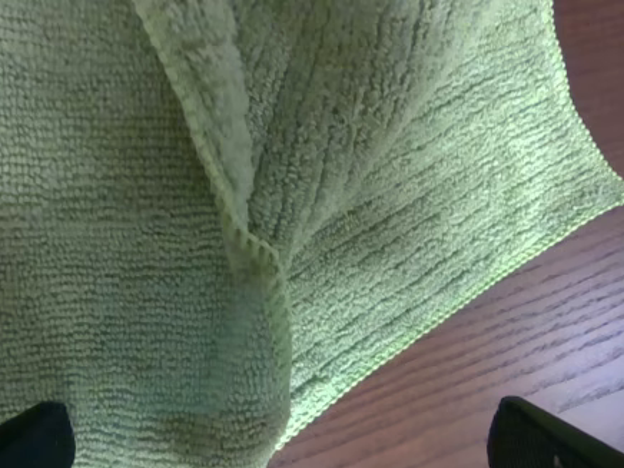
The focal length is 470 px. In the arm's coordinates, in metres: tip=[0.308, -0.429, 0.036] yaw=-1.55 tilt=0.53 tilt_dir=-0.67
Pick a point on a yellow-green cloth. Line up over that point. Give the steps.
Yellow-green cloth: at (172, 199)
Going straight down, the gripper lands at: (250, 402)
Error right in the picture ≈ -0.016 m
Error up in the picture ≈ 0.046 m
Picture right, in the arm's axes = (cos(yaw), sin(yaw)) = (cos(-1.55), sin(-1.55)) = (0.021, -1.000)
Picture up, in the arm's axes = (-sin(yaw), cos(yaw)) = (1.000, 0.021)
Move = error right × picture right + error up × picture up = -0.016 × (0.021, -1.000) + 0.046 × (1.000, 0.021) = (0.046, 0.017) m
New position = tip + move = (0.308, -0.429) + (0.046, 0.017) = (0.354, -0.412) m
Distance to move = √(0.046² + 0.017²) = 0.049 m
Lined up before moving (within 0.02 m)? 0.049 ≥ 0.02, so no
